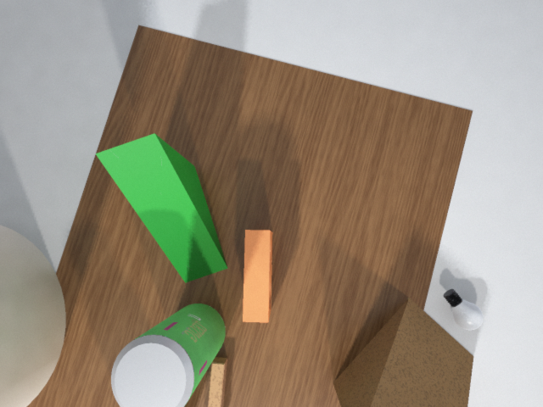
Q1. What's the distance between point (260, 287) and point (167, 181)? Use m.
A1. 0.115

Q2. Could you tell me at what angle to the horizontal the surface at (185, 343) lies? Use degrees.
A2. 89

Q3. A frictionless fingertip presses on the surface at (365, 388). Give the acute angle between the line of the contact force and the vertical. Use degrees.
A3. 90

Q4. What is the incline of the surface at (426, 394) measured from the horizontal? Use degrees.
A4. 47

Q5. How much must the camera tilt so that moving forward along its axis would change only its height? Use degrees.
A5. 6

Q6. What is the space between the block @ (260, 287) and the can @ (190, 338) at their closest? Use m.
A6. 0.025

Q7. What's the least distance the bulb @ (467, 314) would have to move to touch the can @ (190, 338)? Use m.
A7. 0.206

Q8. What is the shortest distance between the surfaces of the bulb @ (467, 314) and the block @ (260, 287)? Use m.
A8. 0.160

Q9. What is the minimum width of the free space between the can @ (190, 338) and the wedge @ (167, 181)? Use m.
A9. 0.021

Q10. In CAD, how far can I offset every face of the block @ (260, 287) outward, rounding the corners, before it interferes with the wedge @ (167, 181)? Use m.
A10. 0.022

